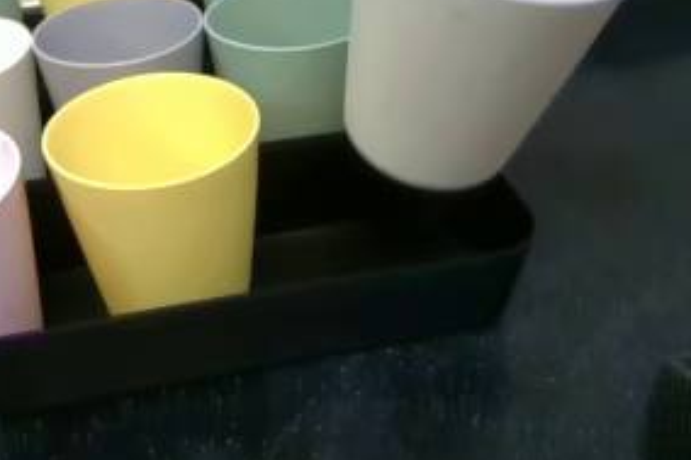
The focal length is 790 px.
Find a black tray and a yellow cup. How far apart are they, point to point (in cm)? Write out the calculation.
Black tray: at (380, 232), depth: about 35.6 cm
Yellow cup: at (154, 137), depth: about 31.0 cm
Gap in the image plane: about 10.6 cm
Depth gap = 35.6 - 31.0 = 4.6 cm
Straight-line distance = sqrt(gap in the image plane^2 + depth gap^2) = sqrt(10.6^2 + 4.6^2) = 11.6 cm
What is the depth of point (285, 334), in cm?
27.8
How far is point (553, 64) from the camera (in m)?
0.23
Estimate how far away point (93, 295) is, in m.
0.33
